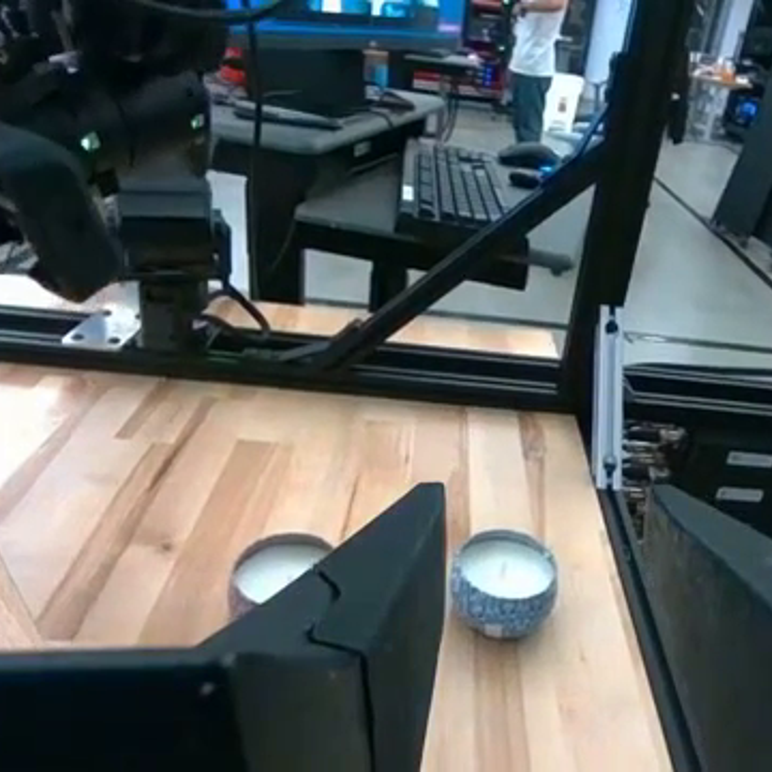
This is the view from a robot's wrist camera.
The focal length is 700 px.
(1) How far away from the viewer does the white candle seen at <509, 569> sit? Report lengths in cm.
Solution: 39.7 cm
